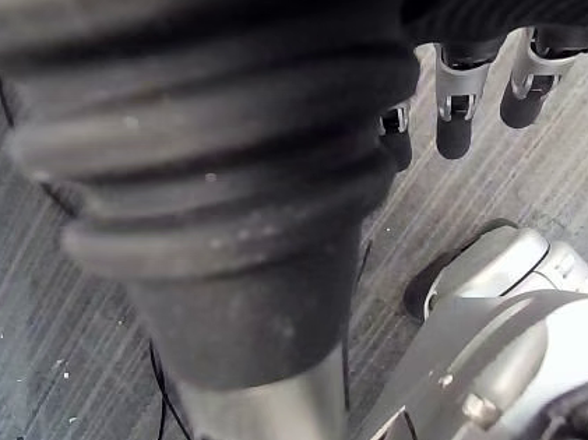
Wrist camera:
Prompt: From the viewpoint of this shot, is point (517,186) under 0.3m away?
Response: no

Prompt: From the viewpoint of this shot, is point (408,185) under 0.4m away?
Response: no

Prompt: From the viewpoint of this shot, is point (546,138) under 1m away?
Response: yes

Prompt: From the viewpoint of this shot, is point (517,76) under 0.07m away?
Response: no

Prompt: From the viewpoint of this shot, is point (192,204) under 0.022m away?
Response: no

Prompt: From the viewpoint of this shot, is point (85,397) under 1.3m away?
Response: yes

